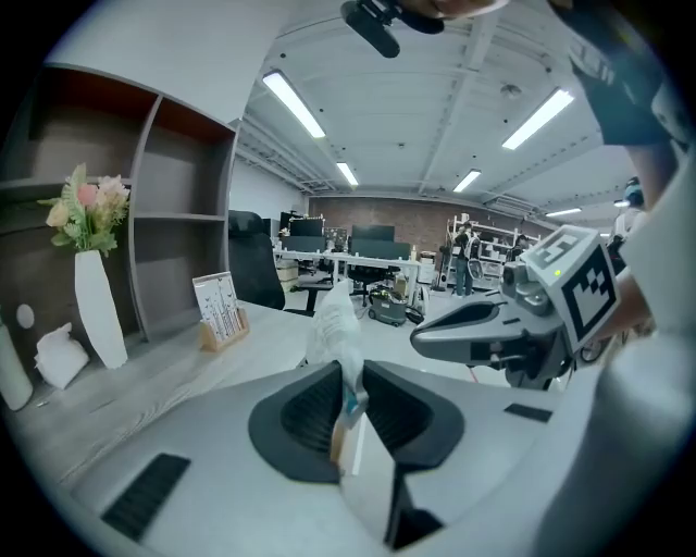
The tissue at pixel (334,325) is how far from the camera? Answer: approximately 11.1 cm
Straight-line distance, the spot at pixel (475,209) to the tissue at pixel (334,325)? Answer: approximately 575.9 cm
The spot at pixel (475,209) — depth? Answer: approximately 389.5 cm
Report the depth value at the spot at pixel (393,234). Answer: approximately 222.6 cm
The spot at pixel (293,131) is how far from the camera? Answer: approximately 221.0 cm
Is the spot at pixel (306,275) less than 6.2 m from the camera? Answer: yes
